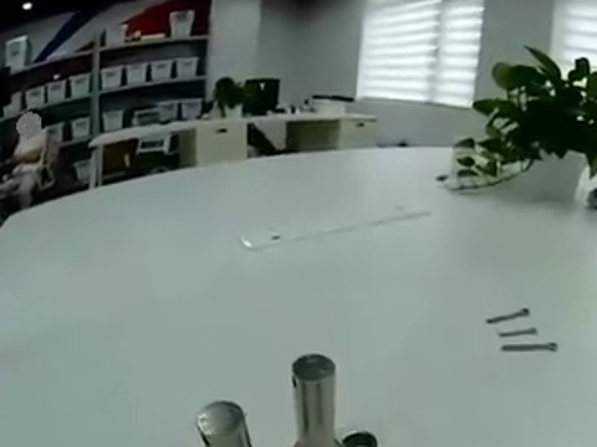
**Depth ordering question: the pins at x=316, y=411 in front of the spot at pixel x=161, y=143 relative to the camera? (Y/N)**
Y.

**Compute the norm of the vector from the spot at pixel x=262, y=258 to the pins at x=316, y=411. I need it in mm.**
273 millimetres.

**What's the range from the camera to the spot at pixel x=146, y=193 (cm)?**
75.4 centimetres.

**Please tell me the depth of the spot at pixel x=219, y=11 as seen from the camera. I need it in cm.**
482.1 centimetres.

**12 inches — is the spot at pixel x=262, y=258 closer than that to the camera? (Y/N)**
N.

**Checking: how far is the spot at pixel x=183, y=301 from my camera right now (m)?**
0.338 metres.

